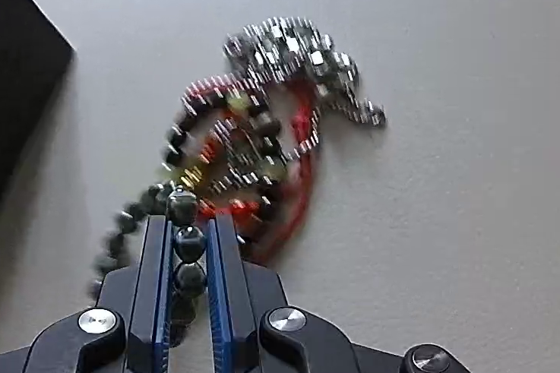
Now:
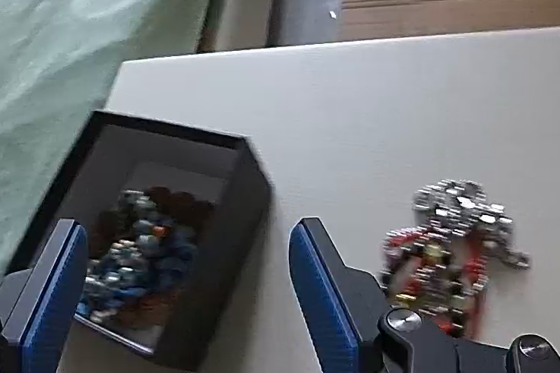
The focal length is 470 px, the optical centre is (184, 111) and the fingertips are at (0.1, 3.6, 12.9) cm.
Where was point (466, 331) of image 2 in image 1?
[291, 215]
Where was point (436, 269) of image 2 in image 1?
[243, 124]
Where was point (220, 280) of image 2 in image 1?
out of view
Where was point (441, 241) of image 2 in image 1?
[253, 90]
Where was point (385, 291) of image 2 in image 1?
[175, 158]
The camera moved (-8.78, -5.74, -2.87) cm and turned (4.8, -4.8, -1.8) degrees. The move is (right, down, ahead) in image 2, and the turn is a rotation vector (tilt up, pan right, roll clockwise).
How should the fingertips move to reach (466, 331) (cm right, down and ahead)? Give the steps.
Match in image 1: (291, 215)
Lens distortion: too large to triangulate
Depth by eye ≈ 17.6 cm
Right of the camera ≈ 13.5 cm
Down from the camera ≈ 10.5 cm
Offset = (right, down, depth) - fingertips = (13.5, 10.5, 17.6) - (0.1, 3.6, 12.9) = (13.4, 6.9, 4.7) cm
Between the fingers? no
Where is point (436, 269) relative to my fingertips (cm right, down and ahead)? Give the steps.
Match in image 1: (243, 124)
Lens distortion: too large to triangulate
Depth by eye ≈ 19.5 cm
Right of the camera ≈ 12.2 cm
Down from the camera ≈ 7.6 cm
Offset = (right, down, depth) - fingertips = (12.2, 7.6, 19.5) - (0.1, 3.6, 12.9) = (12.1, 4.0, 6.6) cm
Between the fingers? no
